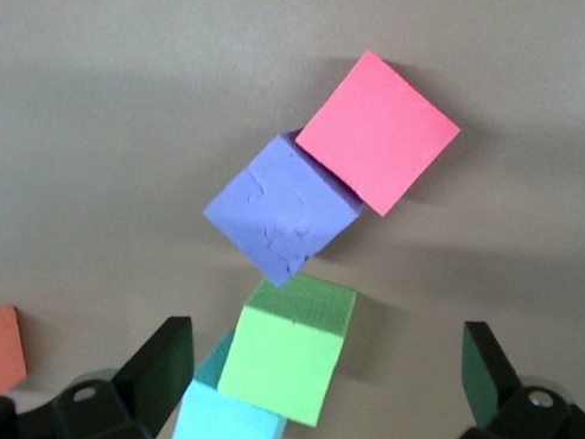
how much sideways and how much vertical for the gripper to target the pink block @ (375, 133)
Use m. Right by 0.019 m, then up by 0.075 m.
Q: how far are the fingertips from the purple block @ (284, 208)? Use m. 0.094 m.
